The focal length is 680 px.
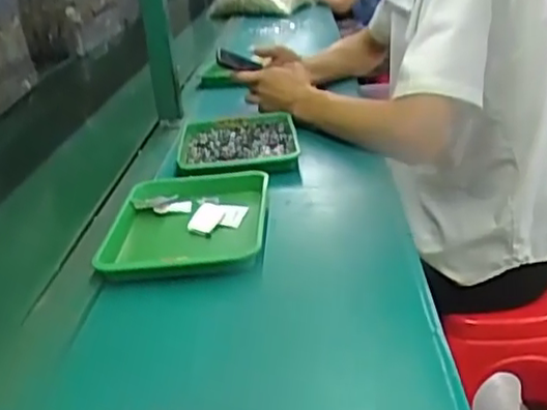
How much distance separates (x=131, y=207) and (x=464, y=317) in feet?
1.98

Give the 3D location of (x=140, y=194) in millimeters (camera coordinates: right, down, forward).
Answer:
(-161, -13, 831)

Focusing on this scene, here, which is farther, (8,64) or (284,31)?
(284,31)

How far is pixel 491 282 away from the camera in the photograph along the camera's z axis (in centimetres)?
108.5

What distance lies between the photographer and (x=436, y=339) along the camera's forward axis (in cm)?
53.0

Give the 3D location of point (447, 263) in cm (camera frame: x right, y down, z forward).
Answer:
(27.3, 9.2, 106.9)

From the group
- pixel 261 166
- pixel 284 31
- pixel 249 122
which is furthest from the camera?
pixel 284 31

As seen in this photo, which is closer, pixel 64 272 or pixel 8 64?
pixel 64 272

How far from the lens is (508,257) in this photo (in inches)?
41.96

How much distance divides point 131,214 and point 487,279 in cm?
58.8

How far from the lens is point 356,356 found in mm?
538

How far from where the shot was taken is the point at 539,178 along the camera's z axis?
1.05 m

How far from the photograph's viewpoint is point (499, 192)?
1069 mm

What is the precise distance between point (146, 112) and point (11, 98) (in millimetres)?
503

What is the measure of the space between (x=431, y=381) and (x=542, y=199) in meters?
0.64

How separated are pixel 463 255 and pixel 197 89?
2.172ft

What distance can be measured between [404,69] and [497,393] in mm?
952

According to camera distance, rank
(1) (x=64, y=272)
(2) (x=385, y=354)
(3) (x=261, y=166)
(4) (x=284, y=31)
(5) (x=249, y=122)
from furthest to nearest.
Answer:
1. (4) (x=284, y=31)
2. (5) (x=249, y=122)
3. (3) (x=261, y=166)
4. (1) (x=64, y=272)
5. (2) (x=385, y=354)

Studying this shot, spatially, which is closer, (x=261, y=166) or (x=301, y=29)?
(x=261, y=166)

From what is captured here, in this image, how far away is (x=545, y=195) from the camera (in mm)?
1041

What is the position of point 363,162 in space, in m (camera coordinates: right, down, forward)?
(0.121, -0.058, 0.924)

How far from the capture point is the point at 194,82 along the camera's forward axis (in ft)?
4.76

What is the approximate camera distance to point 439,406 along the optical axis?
45.5cm
